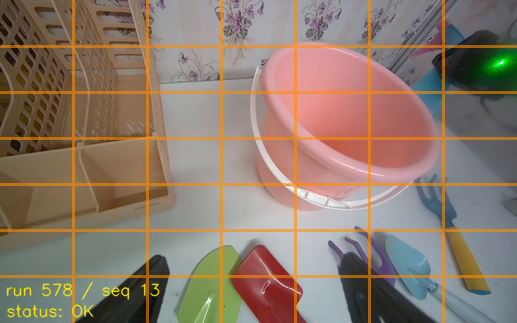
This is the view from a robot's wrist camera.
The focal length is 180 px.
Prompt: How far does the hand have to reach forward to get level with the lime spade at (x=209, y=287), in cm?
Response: 7.8

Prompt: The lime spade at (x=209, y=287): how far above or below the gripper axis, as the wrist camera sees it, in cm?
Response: down 15.9

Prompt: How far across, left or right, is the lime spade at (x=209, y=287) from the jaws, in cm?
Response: left 6.0

